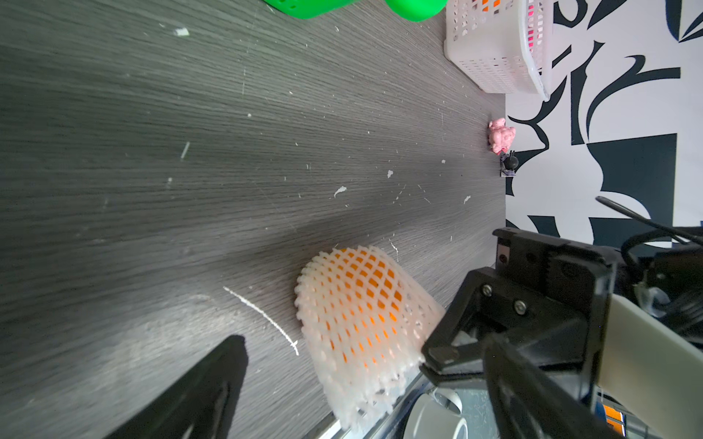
The lateral and vertical move bringing the gripper in line with the white basket at (499,32) is 17 centimetres right and 13 centimetres up.
Moving straight along its axis, the tool tip reaches the level of the white basket at (499,32) after 28 centimetres.
